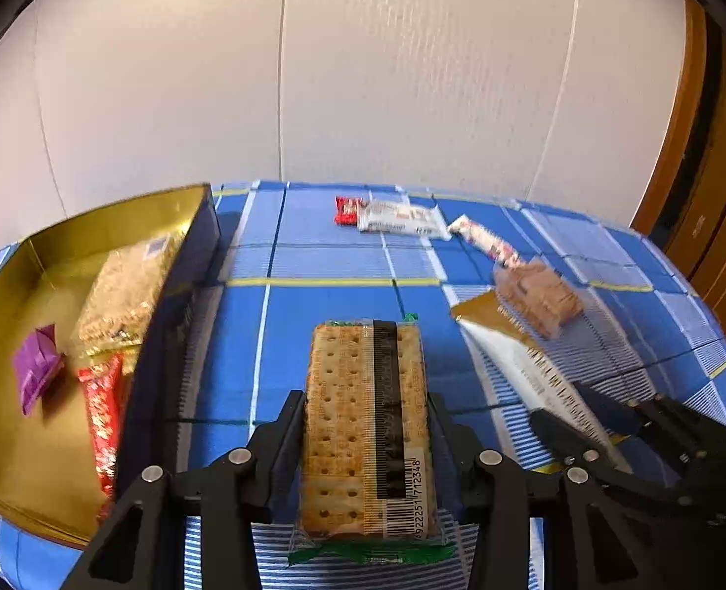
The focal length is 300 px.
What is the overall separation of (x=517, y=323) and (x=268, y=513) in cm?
19.0

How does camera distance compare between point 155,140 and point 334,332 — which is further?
point 155,140

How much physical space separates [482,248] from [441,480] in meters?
0.24

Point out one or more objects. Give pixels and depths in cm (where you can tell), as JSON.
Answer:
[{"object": "blue checked cloth", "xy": [326, 314]}, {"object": "red wrapper", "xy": [347, 209], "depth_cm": 28.8}, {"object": "grain bar pack", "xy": [123, 294], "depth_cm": 16.0}, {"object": "open box", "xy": [70, 230]}, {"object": "purple packet", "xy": [35, 368]}, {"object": "red bar", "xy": [102, 417]}]

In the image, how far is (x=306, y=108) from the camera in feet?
1.06

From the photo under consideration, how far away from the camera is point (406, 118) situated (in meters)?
0.35

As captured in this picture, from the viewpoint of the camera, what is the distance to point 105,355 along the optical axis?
5.59 inches

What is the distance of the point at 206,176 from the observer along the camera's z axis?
35.6cm

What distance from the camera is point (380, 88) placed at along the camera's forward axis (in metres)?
0.32

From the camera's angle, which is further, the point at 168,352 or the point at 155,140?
the point at 155,140

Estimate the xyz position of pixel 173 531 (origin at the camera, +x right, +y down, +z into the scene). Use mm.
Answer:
(-49, 59, 48)

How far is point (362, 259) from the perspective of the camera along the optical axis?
252 millimetres

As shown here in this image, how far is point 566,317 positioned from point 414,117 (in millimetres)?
303

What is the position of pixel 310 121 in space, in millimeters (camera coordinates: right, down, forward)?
(-65, -220, 336)

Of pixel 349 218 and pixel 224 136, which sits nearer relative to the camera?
pixel 349 218

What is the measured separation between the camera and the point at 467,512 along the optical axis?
6.0 centimetres

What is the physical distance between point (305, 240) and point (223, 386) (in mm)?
151

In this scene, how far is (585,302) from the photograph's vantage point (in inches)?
9.58
